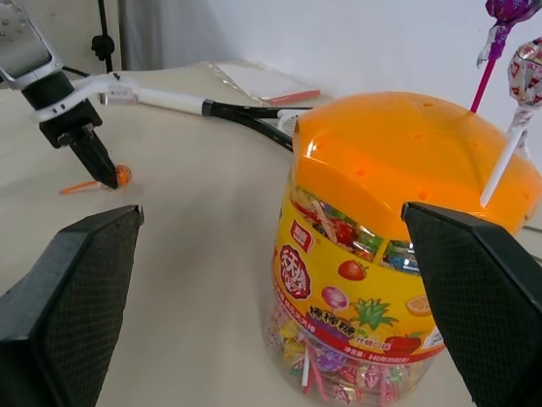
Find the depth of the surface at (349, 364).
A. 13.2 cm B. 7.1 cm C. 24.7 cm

C. 24.7 cm

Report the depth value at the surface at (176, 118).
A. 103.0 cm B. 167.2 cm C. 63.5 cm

C. 63.5 cm

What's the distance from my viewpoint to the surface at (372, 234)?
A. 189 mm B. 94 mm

A. 189 mm

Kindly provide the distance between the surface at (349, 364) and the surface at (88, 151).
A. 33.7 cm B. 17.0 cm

A. 33.7 cm

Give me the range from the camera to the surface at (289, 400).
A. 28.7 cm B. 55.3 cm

A. 28.7 cm

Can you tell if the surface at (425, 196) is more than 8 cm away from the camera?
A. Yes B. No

A. Yes

